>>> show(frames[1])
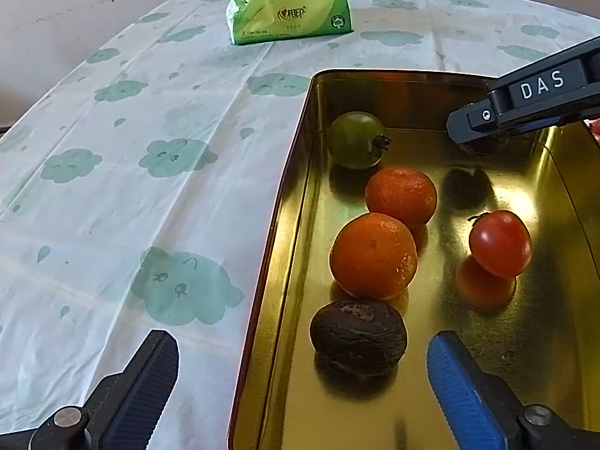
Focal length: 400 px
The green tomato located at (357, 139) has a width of 36 mm.
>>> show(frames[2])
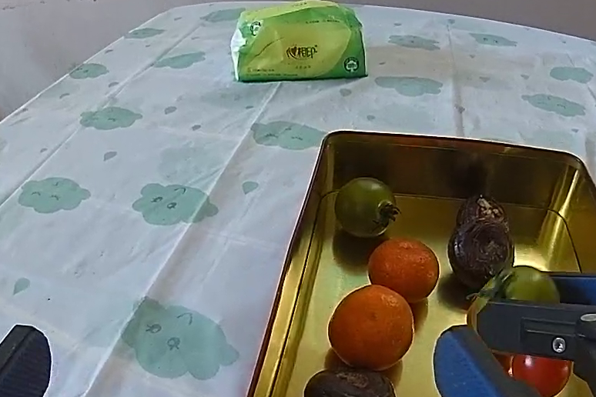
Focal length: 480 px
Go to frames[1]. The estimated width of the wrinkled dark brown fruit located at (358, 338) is 39 mm.
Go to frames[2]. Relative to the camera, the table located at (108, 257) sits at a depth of 295 mm.
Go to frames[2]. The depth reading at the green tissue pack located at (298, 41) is 454 mm.
